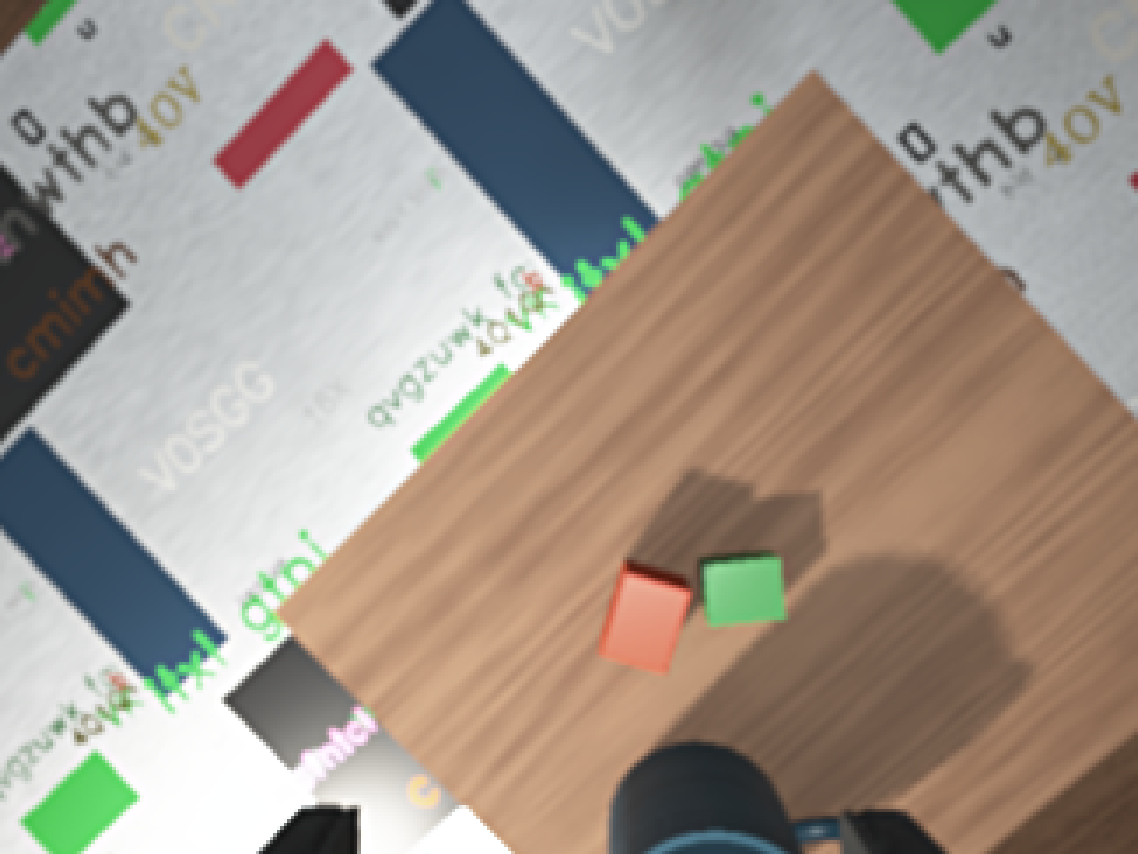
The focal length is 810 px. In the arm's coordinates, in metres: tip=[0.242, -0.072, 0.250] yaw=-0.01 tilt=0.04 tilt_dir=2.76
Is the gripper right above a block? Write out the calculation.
Block: pixel (646, 614)
Going straight down, the gripper lands at: (613, 587)
Gap right in the picture ≈ 0.014 m
Gap up in the picture ≈ -0.004 m
Picture right, in the arm's axes = (cos(yaw), sin(yaw)) = (cos(-0.01), sin(-0.01)) = (1.000, -0.010)
Picture up, in the arm's axes = (-sin(yaw), cos(yaw)) = (0.010, 1.000)
Move = gap right × picture right + gap up × picture up = 0.014 × (1.000, -0.010) + (-0.004) × (0.010, 1.000) = (0.014, -0.004) m
Goal = tip + move = (0.242, -0.072) + (0.014, -0.004) = (0.256, -0.076) m
Distance to move = √(0.014² + (-0.004)²) = 0.015 m
Lined up (within 0.02 m)? 0.015 < 0.02, so yes
